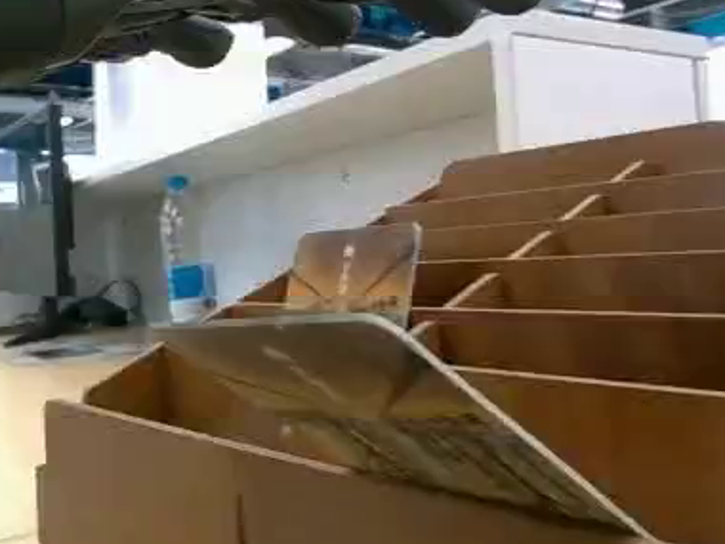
What margin of depth does point (481, 37) have over point (317, 254)? Answer in a sentence.
Answer:
The additional distance from the camera to point (481, 37), beyond point (317, 254), is 27.3cm.
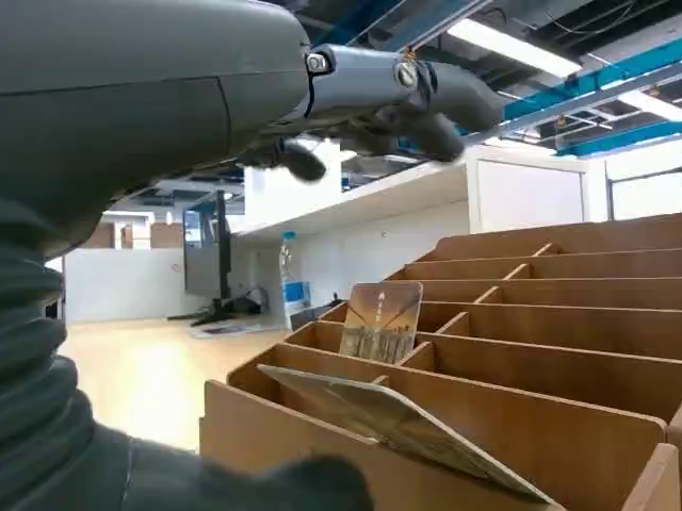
What margin of depth does point (241, 376) have over point (398, 382)? Answer in a sentence.
Answer:
The additional distance from the camera to point (241, 376), beyond point (398, 382), is 8.1cm.
